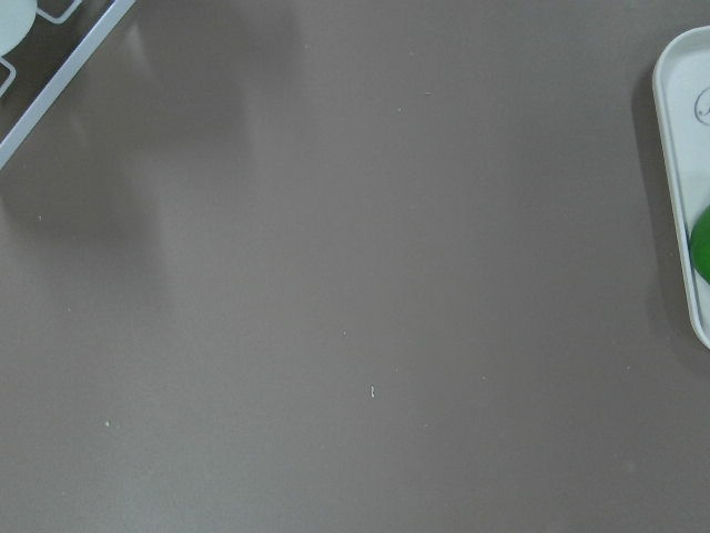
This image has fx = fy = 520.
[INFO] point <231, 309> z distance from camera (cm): 35.0
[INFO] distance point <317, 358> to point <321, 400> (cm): 2.8
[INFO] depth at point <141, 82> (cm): 35.4
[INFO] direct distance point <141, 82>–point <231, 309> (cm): 16.7
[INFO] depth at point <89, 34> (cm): 35.4
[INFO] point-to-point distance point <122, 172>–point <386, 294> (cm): 19.9
